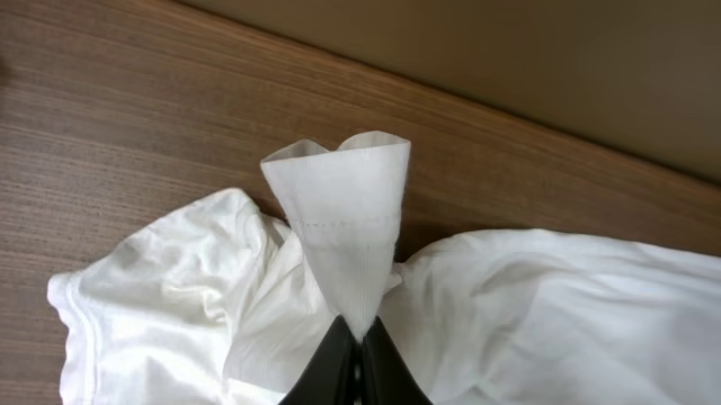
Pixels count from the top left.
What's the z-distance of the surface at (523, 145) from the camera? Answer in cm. 28.6 cm
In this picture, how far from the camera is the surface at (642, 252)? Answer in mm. 295 mm
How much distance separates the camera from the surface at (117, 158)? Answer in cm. 22.6 cm
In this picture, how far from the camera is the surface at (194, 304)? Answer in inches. 8.7 in
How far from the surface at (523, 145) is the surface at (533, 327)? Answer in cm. 13.8 cm
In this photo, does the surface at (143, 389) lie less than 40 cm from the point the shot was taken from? Yes
